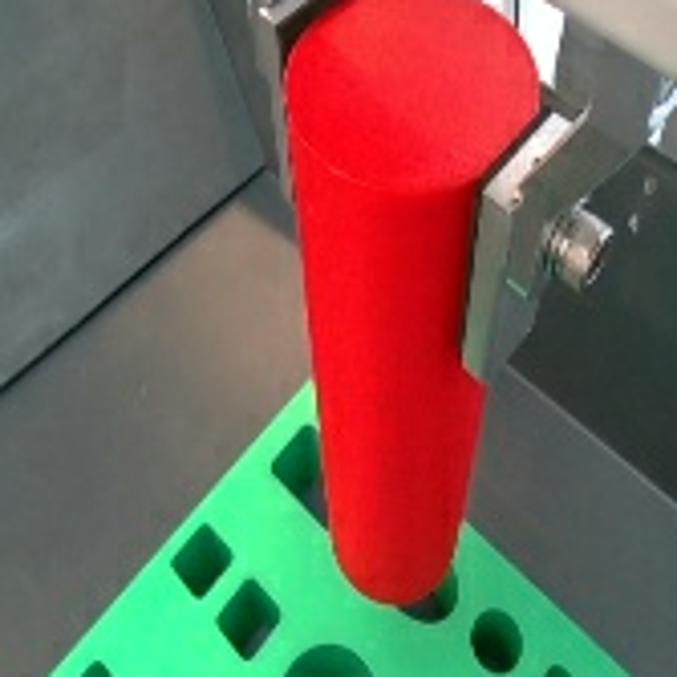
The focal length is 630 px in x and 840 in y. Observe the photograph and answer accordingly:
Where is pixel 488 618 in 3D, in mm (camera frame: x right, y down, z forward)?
(81, 114, 334)

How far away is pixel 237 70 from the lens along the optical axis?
0.579 meters

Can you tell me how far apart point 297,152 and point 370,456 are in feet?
0.217

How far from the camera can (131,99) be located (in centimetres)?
54.0

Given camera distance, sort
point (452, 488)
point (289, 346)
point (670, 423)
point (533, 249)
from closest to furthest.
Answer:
1. point (533, 249)
2. point (452, 488)
3. point (670, 423)
4. point (289, 346)

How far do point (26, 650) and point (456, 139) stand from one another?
380mm

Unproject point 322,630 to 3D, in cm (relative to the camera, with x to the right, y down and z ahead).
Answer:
(-0.8, 11.6, 32.9)

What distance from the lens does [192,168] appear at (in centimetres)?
56.3

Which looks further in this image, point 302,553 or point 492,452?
point 492,452

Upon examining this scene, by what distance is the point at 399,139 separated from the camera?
11.6cm

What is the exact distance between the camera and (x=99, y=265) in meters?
0.520

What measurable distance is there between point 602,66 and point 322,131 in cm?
4.9

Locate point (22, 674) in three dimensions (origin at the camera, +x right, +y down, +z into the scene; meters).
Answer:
(-0.188, 0.151, 0.376)

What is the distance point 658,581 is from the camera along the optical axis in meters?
0.382

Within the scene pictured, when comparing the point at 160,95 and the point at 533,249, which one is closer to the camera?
the point at 533,249

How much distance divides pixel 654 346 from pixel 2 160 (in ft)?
1.551

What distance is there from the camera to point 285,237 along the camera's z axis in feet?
1.808

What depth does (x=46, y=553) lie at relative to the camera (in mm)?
414

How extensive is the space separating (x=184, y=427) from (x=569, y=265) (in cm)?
38.4

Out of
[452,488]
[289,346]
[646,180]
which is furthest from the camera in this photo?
[289,346]

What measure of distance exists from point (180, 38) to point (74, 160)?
0.405ft

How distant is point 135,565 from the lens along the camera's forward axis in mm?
406
